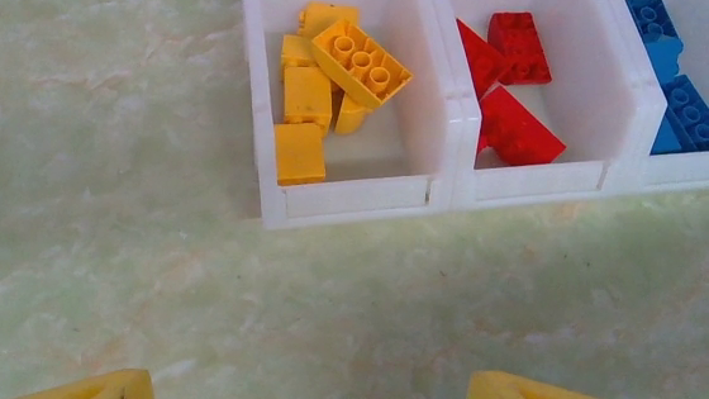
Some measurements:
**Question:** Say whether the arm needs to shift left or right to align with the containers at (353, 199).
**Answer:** right

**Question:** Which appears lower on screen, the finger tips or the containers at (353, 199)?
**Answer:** the finger tips

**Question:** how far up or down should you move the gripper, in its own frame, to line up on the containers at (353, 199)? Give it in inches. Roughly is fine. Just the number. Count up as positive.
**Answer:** -3

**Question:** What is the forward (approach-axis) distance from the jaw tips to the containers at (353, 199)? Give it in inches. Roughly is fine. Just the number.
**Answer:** 8

